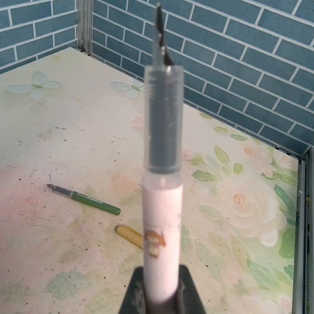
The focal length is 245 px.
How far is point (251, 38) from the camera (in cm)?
58.0
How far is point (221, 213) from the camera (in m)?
0.438
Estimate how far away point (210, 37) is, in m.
0.620
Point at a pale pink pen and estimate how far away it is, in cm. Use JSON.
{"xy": [162, 221], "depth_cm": 7.2}
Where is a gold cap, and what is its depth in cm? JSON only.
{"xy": [129, 235], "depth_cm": 36.8}
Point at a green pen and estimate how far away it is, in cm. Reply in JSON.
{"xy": [89, 201], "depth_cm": 39.3}
